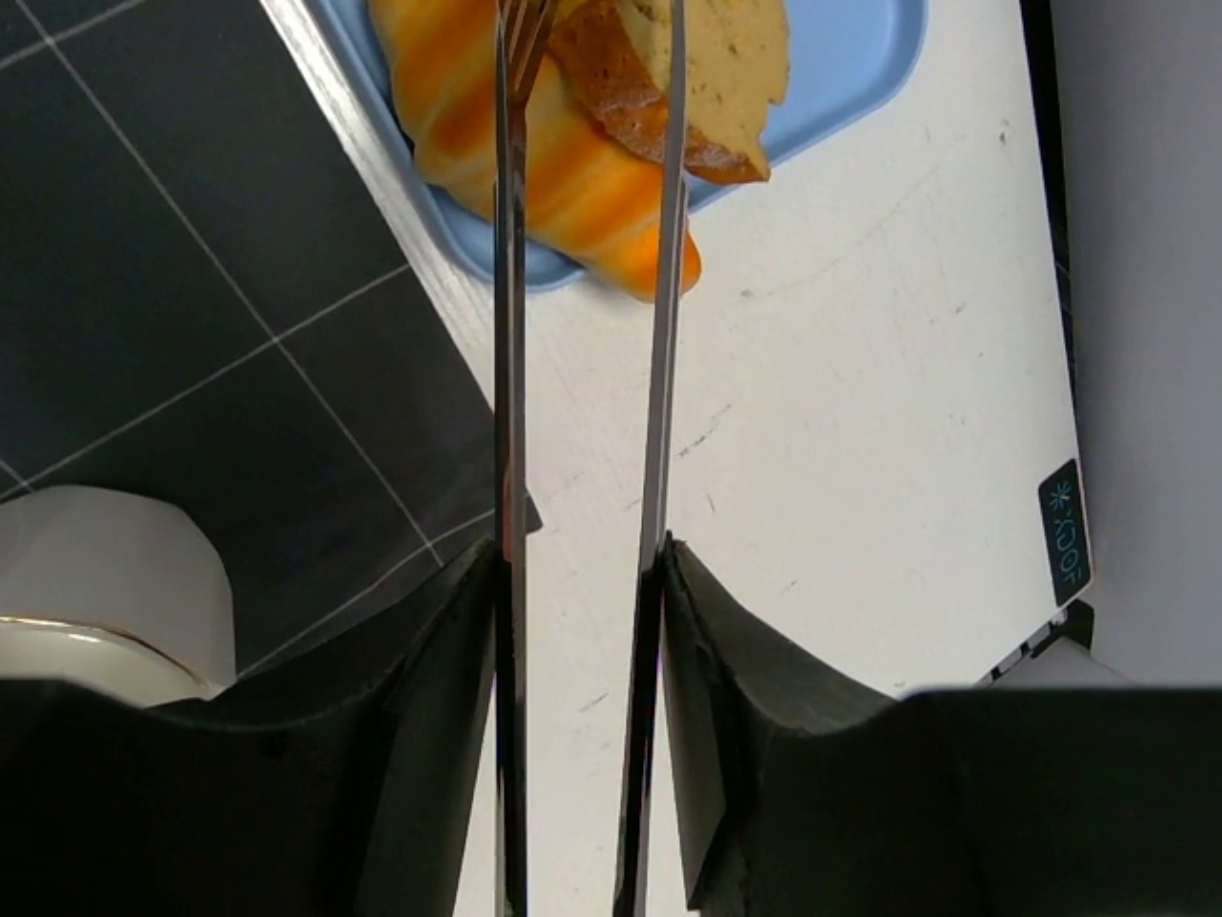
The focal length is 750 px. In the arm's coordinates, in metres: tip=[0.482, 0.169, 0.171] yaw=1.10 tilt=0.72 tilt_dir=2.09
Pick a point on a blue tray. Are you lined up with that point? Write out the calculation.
Blue tray: pixel (854, 48)
Where the gripper would land, going straight down: (422, 405)
Gap right in the picture ≈ 0.182 m
Gap up in the picture ≈ 0.135 m
Picture right, in the arm's axes = (cos(yaw), sin(yaw)) = (cos(1.10), sin(1.10)) = (0.454, 0.891)
Picture up, in the arm's axes = (-sin(yaw), cos(yaw)) = (-0.891, 0.454)
Move = gap right × picture right + gap up × picture up = 0.182 × (0.454, 0.891) + 0.135 × (-0.891, 0.454) = (-0.038, 0.223) m
Target = tip + move = (0.482, 0.169) + (-0.038, 0.223) = (0.444, 0.392) m
Distance to move = √((-0.038)² + 0.223²) = 0.226 m
Lined up (within 0.02 m)? 0.226 ≥ 0.02, so no
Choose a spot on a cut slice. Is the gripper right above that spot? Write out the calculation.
Cut slice: pixel (608, 42)
Where the gripper would land, going straight down: (422, 405)
Gap right in the picture ≈ 0.039 m
Gap up in the picture ≈ 0.109 m
Picture right, in the arm's axes = (cos(yaw), sin(yaw)) = (cos(1.10), sin(1.10)) = (0.454, 0.891)
Picture up, in the arm's axes = (-sin(yaw), cos(yaw)) = (-0.891, 0.454)
Move = gap right × picture right + gap up × picture up = 0.039 × (0.454, 0.891) + 0.109 × (-0.891, 0.454) = (-0.079, 0.084) m
Target = tip + move = (0.482, 0.169) + (-0.079, 0.084) = (0.403, 0.253) m
Distance to move = √((-0.079)² + 0.084²) = 0.115 m
Lined up (within 0.02 m)? 0.115 ≥ 0.02, so no
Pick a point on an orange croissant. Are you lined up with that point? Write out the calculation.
Orange croissant: pixel (592, 195)
Where the gripper would land, going straight down: (422, 405)
Gap right in the picture ≈ 0.046 m
Gap up in the picture ≈ 0.073 m
Picture right, in the arm's axes = (cos(yaw), sin(yaw)) = (cos(1.10), sin(1.10)) = (0.454, 0.891)
Picture up, in the arm's axes = (-sin(yaw), cos(yaw)) = (-0.891, 0.454)
Move = gap right × picture right + gap up × picture up = 0.046 × (0.454, 0.891) + 0.073 × (-0.891, 0.454) = (-0.044, 0.074) m
Target = tip + move = (0.482, 0.169) + (-0.044, 0.074) = (0.438, 0.243) m
Distance to move = √((-0.044)² + 0.074²) = 0.086 m
Lined up (within 0.02 m)? 0.086 ≥ 0.02, so no
